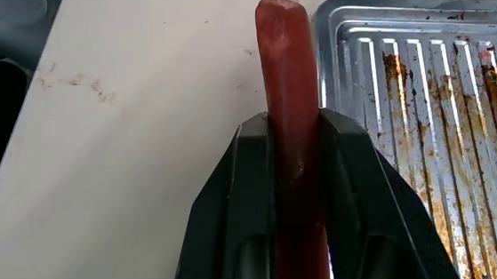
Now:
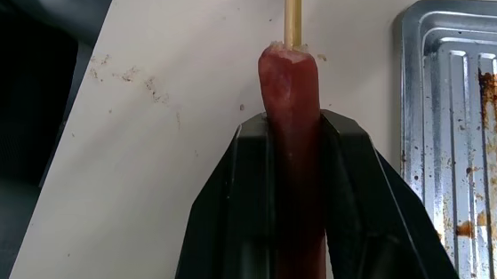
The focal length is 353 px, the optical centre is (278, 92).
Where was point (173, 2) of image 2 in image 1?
[115, 14]
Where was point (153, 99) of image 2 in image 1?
[100, 99]
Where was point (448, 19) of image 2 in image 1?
[354, 12]
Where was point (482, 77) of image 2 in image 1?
[386, 58]
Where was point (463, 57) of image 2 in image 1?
[369, 43]
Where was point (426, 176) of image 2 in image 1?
hidden
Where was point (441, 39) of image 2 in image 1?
[350, 30]
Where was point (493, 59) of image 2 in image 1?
[394, 43]
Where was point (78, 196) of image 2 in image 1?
[30, 192]
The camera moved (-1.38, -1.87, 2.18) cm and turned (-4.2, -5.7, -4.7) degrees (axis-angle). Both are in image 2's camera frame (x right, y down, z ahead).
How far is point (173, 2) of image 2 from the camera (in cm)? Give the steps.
Match in image 1: (115, 14)
Lens distortion: small
With the camera's turn undone = (115, 14) rotated by (4.2, 5.7, 4.7) degrees = (161, -22)
Disparity in y = -22 - 2 = -24 px
Pixels from centre = -22 - 92 = -114 px
Depth = (focal length * move down - pixels from centre * move ahead) / disparity = (353 * (-1.87) - (-114) * 2.18) / (-24) = (-660.11 - (-248.52)) / (-24) = -411.59 / (-24) = 17.1 cm
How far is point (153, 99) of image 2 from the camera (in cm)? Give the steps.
Match in image 1: (100, 99)
Lens distortion: small
With the camera's turn undone = (100, 99) rotated by (4.2, 5.7, 4.7) degrees = (143, 61)
Disparity in y = 61 - 99 = -38 px
Pixels from centre = 61 - 92 = -31 px
Depth = (focal length * move down - pixels from centre * move ahead) / disparity = (353 * (-1.87) - (-31) * 2.18) / (-38) = (-660.11 - (-67.58)) / (-38) = -592.53 / (-38) = 15.6 cm
